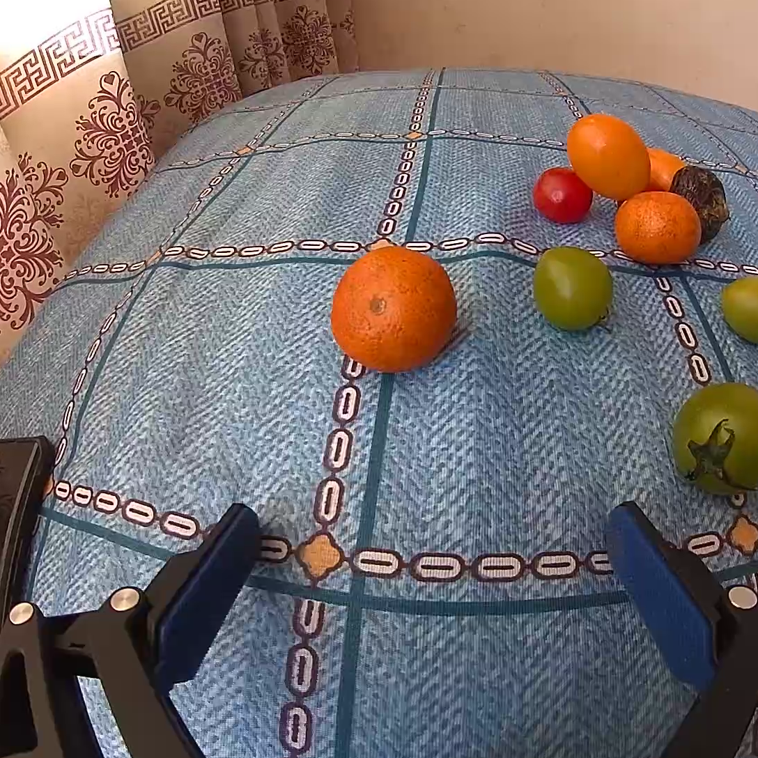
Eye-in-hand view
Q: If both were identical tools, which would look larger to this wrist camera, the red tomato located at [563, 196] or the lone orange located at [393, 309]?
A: The lone orange
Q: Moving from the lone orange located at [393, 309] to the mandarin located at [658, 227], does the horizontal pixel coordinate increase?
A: Yes
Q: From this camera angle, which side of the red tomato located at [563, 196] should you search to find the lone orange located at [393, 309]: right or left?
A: Left
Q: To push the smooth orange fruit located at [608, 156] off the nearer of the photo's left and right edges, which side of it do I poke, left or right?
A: Left
